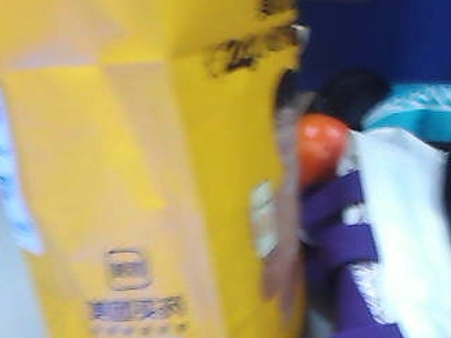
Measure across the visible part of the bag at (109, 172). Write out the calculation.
True size ≈ 15.0 cm
Edges: (4, 206), (294, 113)
Size in pixels = √((294 - 4)² + (206 - 113)²) = 305 px
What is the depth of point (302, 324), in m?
0.412
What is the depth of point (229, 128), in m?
0.260
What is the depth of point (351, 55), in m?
0.726
